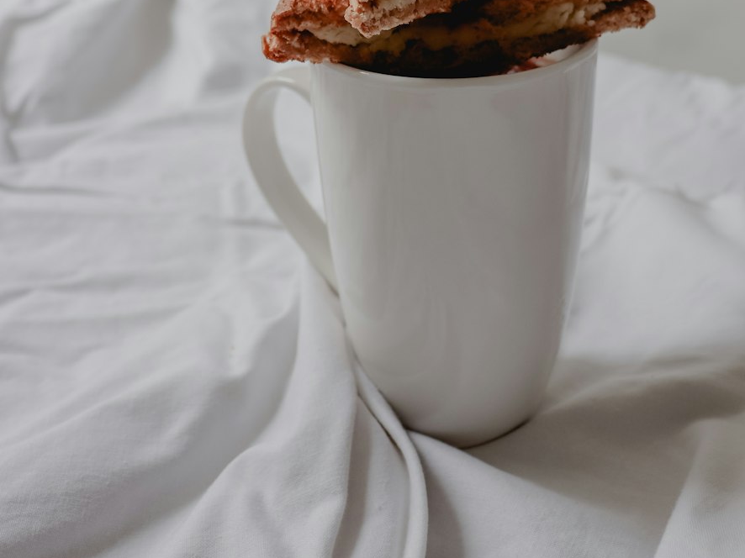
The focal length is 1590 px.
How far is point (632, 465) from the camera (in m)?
0.49
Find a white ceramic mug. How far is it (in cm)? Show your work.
Position in the image: (444, 227)
Edge pixels: (406, 80), (493, 435)
Apparent span = sqrt((493 - 406)^2 + (435 - 80)^2) = 366 px
True span ≈ 11.1 cm
Distance from the camera = focal length * true span / apparent span = 1590 * 11.1 / 366 = 48.2 cm
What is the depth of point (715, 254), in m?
0.57
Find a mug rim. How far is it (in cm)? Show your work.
Position in the image: (469, 82)
Edge pixels: (318, 67), (593, 52)
Apparent span = sqrt((593 - 318)^2 + (67 - 52)^2) = 275 px
True span ≈ 7.9 cm
Distance from the camera = focal length * true span / apparent span = 1590 * 7.9 / 275 = 45.7 cm
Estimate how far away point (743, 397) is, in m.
0.50
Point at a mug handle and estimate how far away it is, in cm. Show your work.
Position in the image: (280, 173)
Edge pixels: (260, 85), (333, 289)
Apparent span = sqrt((333 - 260)^2 + (289 - 85)^2) = 217 px
True span ≈ 7.5 cm
Distance from the camera = focal length * true span / apparent span = 1590 * 7.5 / 217 = 55.0 cm
